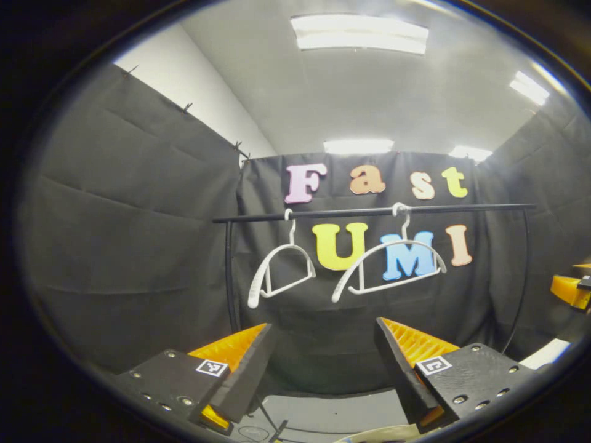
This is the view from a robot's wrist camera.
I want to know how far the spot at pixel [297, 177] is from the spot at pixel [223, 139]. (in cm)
Around 66.9 centimeters, point to point.

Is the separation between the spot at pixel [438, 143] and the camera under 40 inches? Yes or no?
no

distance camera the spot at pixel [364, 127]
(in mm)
2412 millimeters.

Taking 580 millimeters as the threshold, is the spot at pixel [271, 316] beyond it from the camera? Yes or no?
yes

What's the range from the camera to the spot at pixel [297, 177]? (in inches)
Its depth is about 52.1 inches.

